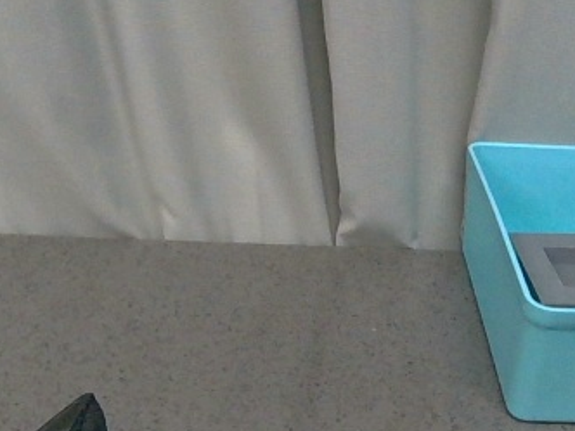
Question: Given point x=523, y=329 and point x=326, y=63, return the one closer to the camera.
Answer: Point x=523, y=329

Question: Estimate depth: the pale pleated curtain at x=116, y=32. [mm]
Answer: 582 millimetres

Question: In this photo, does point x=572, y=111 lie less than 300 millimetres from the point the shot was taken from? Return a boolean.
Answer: False

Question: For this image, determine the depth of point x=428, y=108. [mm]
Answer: 591 millimetres

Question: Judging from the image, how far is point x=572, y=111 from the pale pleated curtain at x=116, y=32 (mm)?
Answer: 381 millimetres

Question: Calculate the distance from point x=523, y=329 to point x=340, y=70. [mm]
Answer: 254 millimetres

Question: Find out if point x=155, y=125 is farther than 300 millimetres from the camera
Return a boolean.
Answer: True

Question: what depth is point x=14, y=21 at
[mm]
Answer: 567 millimetres

